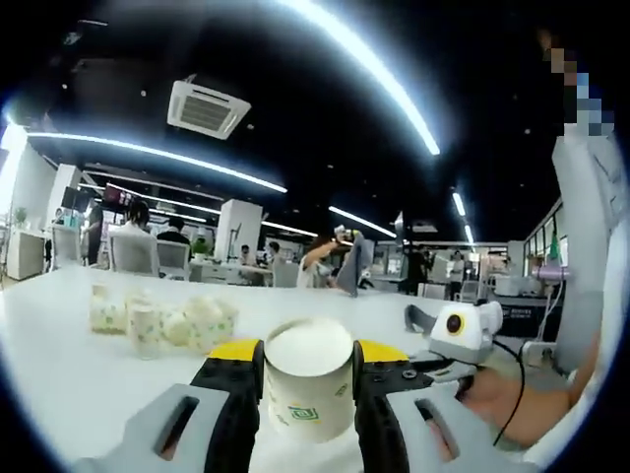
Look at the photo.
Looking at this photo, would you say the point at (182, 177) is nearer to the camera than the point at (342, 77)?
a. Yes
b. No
b
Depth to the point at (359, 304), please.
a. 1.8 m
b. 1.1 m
b
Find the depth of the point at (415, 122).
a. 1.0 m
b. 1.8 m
b
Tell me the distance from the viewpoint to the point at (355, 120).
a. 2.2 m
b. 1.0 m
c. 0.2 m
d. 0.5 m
a
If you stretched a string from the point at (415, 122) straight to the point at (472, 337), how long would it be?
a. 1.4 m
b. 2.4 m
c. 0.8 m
b
